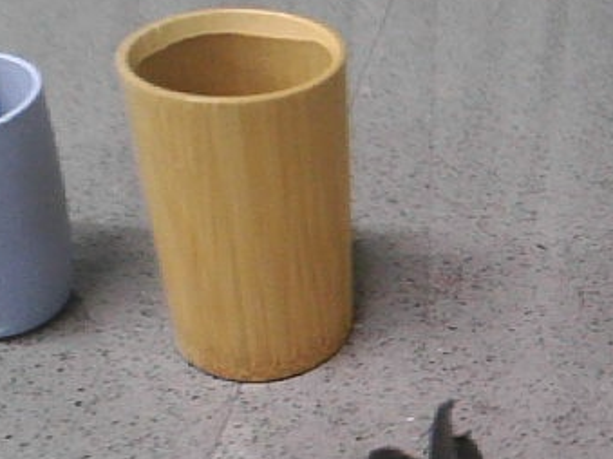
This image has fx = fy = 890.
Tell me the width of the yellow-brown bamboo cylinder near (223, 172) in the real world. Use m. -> 0.075
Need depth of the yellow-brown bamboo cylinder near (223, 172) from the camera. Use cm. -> 30.8
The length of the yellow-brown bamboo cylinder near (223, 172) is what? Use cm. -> 15.0
